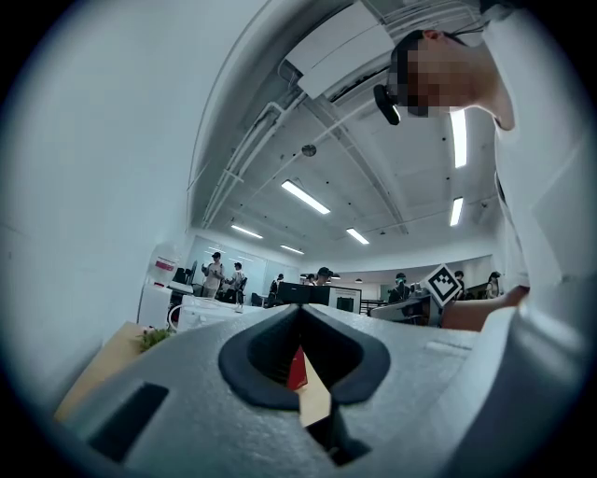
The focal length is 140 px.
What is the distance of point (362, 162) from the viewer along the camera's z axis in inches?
95.97

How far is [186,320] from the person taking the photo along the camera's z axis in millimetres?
330

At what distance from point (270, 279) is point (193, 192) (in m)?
4.364

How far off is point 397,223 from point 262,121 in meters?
4.484

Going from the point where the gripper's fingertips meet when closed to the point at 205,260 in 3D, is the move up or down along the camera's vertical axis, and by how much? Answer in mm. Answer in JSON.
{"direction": "down", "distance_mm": 806}

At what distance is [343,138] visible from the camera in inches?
84.17

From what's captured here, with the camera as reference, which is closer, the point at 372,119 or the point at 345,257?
the point at 372,119

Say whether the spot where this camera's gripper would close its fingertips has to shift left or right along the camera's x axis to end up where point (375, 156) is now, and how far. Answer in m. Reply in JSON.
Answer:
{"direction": "right", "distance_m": 1.436}

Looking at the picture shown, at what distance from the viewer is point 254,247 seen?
557.4 cm

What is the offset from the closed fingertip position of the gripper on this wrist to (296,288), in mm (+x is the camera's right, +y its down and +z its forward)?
(-49, 564, 1520)

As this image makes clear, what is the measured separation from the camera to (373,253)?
205.26 inches

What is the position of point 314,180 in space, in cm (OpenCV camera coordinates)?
(37.7, -138.8, 333.0)

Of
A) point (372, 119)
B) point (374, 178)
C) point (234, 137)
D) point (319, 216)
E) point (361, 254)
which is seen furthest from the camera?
point (361, 254)

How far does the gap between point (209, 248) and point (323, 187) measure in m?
4.514

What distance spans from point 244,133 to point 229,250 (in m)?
4.161

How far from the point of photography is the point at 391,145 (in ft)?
6.505

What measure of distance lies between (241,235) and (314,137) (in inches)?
177.07

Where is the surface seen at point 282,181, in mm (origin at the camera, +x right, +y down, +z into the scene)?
(-452, -1433, 3498)

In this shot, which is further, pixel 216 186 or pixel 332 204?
pixel 332 204

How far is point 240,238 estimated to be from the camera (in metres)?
5.404

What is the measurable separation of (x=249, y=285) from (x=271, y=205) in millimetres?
3223

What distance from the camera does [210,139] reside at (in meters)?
1.426

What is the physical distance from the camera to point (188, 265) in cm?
428.4

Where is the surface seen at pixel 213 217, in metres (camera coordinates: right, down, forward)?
(-2.634, -0.599, 3.879)

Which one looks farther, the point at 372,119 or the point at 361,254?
the point at 361,254

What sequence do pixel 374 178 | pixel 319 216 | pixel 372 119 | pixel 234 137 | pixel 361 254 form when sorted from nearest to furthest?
pixel 372 119 < pixel 234 137 < pixel 374 178 < pixel 319 216 < pixel 361 254

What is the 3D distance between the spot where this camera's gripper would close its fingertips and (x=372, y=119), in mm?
2707
